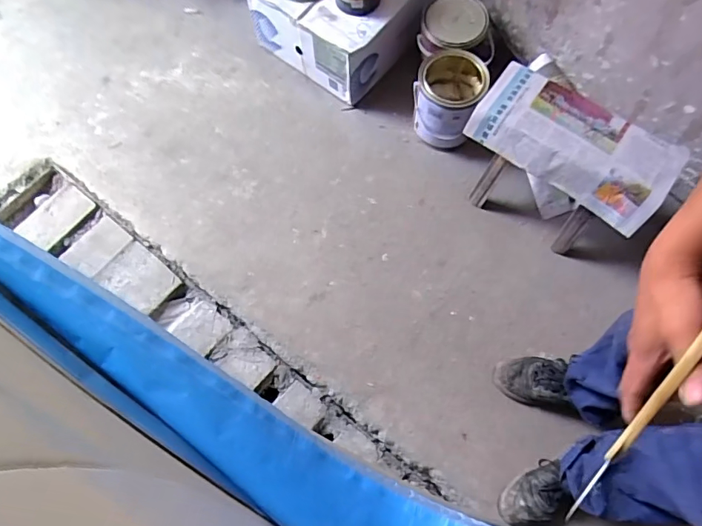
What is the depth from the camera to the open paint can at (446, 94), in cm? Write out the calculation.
Edges: (450, 49), (450, 150)
Actual size across the view ≈ 23.4 cm
Size in the image = 150 − 49 = 101 px
Focal length ≈ 450 px
Distance from the camera = focal length × actual size ÷ size in the image = 450 × 23.4 ÷ 101 = 104.3 cm
